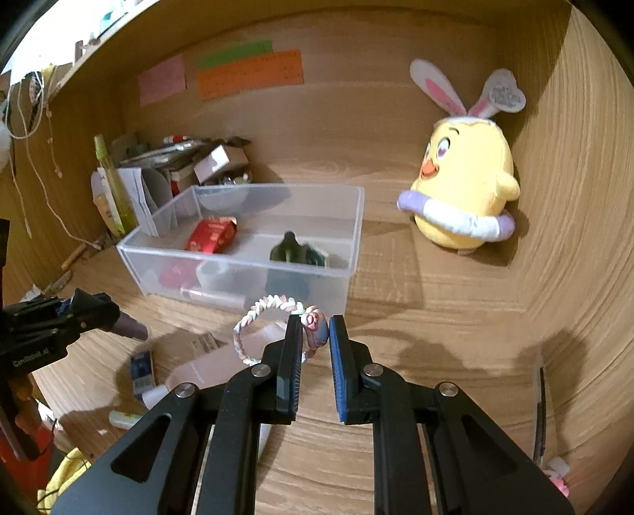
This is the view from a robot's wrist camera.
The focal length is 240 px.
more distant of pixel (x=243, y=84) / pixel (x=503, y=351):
pixel (x=243, y=84)
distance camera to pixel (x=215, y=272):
199mm
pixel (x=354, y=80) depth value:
296mm
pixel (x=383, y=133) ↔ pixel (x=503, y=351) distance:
343mm
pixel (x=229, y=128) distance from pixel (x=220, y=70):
120mm
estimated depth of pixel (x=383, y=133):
340mm
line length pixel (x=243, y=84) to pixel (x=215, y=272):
346mm
